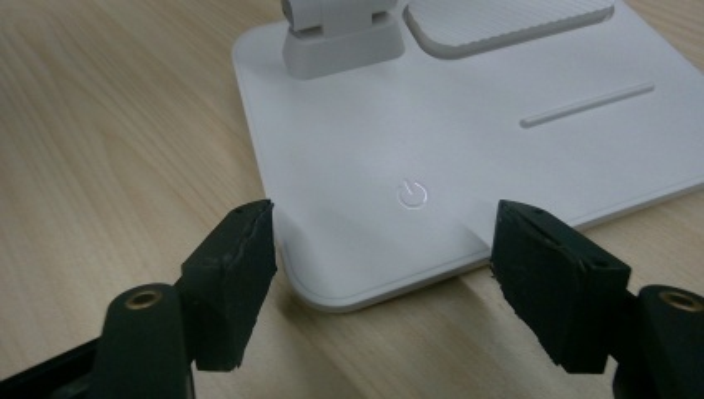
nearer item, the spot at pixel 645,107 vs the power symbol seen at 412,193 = power symbol seen at 412,193
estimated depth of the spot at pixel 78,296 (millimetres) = 113
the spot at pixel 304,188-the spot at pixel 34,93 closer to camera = spot at pixel 304,188
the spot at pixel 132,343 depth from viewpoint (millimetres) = 53
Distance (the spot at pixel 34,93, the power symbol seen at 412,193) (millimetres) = 173
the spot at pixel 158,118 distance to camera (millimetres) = 150
